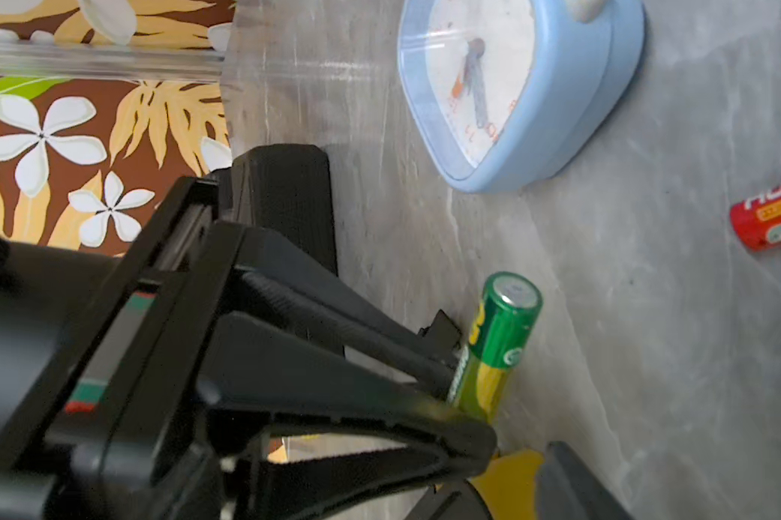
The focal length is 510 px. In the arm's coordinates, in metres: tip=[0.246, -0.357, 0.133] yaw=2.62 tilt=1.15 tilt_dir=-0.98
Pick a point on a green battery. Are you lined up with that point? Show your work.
Green battery: at (510, 305)
Spot straight below the gripper: (739, 359)
Offset right in the image ≈ -0.006 m
Offset up in the image ≈ 0.024 m
Image right, in the arm's axes = (cos(yaw), sin(yaw)) = (cos(2.62), sin(2.62)) = (-0.867, 0.498)
Image up, in the arm's axes = (-sin(yaw), cos(yaw)) = (-0.498, -0.867)
Move = offset right × image right + offset up × image up = -0.006 × (-0.867, 0.498) + 0.024 × (-0.498, -0.867) = (-0.007, -0.024) m
New position = tip + move = (0.246, -0.357) + (-0.007, -0.024) = (0.239, -0.381) m
Distance to move = √((-0.007)² + (-0.024)²) = 0.025 m
Lined up (within 0.02 m)? 0.025 ≥ 0.02, so no
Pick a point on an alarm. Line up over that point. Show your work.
Alarm: at (506, 61)
Spot straight below the gripper: (739, 359)
Offset right in the image ≈ -0.058 m
Offset up in the image ≈ 0.088 m
Image right, in the arm's axes = (cos(yaw), sin(yaw)) = (cos(2.62), sin(2.62)) = (-0.867, 0.498)
Image up, in the arm's axes = (-sin(yaw), cos(yaw)) = (-0.498, -0.867)
Move = offset right × image right + offset up × image up = -0.058 × (-0.867, 0.498) + 0.088 × (-0.498, -0.867) = (0.006, -0.105) m
New position = tip + move = (0.246, -0.357) + (0.006, -0.105) = (0.252, -0.462) m
Distance to move = √(0.006² + (-0.105)²) = 0.105 m
Already lined up (within 0.02 m)? 0.105 ≥ 0.02, so no
